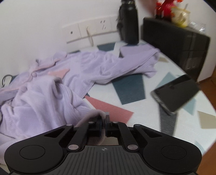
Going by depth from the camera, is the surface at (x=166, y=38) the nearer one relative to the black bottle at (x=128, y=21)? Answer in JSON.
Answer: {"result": true}
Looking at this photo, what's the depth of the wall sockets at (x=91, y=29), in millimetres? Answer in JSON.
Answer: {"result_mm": 466}
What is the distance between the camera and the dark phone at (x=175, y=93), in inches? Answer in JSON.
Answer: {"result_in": 8.3}
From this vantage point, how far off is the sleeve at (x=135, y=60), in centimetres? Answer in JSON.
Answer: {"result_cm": 26.8}
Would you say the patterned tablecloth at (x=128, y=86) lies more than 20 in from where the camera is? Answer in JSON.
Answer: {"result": false}
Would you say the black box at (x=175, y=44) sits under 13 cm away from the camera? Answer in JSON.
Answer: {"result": false}
